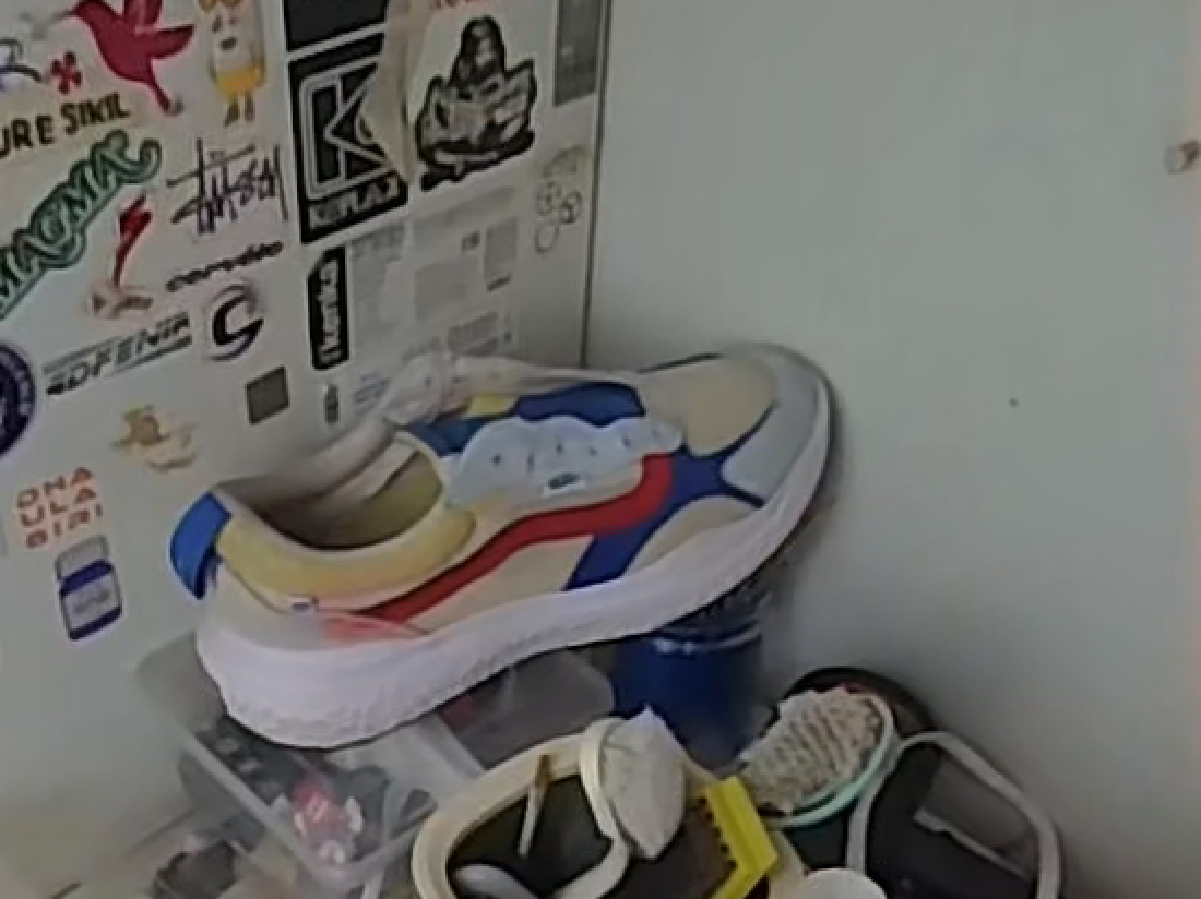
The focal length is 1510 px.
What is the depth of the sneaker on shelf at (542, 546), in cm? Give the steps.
Edge pixels: (194, 638), (831, 391)
Physical span ≈ 29.0 cm
Span in the image = √((831 - 194)² + (638 - 391)²) = 683 px
Distance = focal length × physical span / span in the image = 1510 × 29.0 / 683 = 64.1 cm
